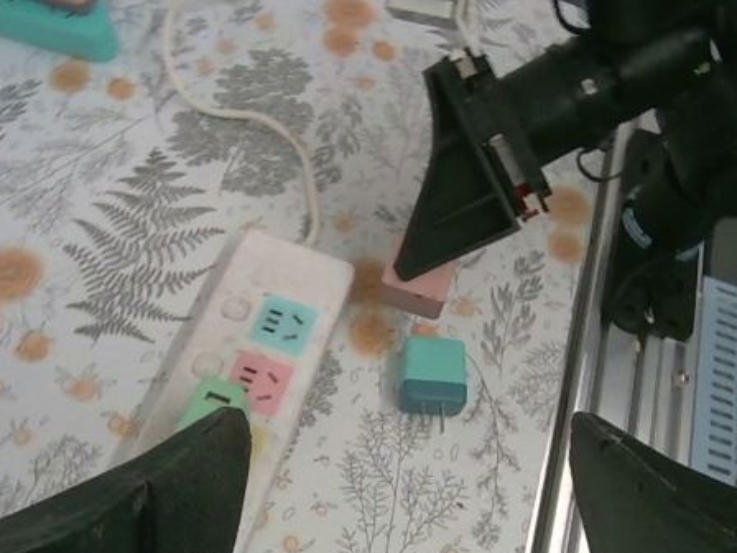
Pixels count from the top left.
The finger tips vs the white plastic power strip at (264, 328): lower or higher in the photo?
Lower
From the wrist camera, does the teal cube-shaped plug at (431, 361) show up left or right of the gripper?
Right
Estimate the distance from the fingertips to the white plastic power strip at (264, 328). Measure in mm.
Around 265 mm
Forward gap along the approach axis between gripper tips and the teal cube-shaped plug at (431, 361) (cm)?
Around 17.6 cm
